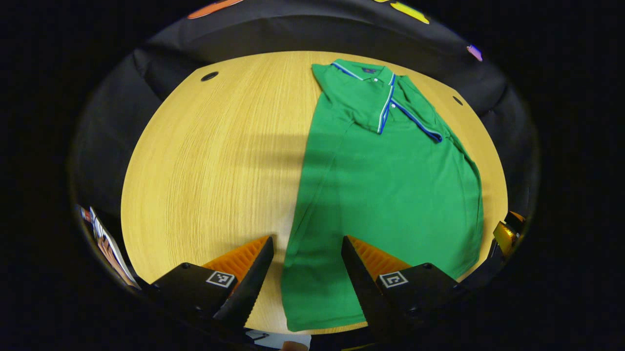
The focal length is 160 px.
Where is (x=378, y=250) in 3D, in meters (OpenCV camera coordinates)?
(0.055, 0.067, 0.106)

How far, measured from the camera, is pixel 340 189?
17.1cm

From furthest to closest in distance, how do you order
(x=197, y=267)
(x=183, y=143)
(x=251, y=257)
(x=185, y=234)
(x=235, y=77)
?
(x=235, y=77), (x=183, y=143), (x=185, y=234), (x=251, y=257), (x=197, y=267)

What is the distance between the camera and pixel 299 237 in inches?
5.94

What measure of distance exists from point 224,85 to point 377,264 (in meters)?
0.43

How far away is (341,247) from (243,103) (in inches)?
11.48

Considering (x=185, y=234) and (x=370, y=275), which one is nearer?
(x=370, y=275)

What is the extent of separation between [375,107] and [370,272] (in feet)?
0.80

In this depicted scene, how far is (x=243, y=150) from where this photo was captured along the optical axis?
0.19 m

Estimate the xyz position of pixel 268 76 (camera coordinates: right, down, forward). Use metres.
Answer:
(-0.096, -0.261, 0.270)

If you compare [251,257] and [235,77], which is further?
[235,77]

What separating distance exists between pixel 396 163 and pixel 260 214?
18.2 centimetres

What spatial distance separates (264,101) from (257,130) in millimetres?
77

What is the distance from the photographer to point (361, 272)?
83mm

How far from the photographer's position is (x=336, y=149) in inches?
7.47

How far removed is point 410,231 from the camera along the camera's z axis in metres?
0.15

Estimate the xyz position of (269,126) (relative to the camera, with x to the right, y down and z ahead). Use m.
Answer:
(-0.060, -0.084, 0.207)

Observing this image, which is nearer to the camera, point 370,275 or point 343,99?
point 370,275

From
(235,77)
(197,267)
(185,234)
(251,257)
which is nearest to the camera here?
(197,267)

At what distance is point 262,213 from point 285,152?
8.9 centimetres

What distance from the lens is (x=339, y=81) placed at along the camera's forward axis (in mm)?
237

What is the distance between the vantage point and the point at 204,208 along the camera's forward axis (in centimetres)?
15.9

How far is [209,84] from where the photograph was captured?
263 mm
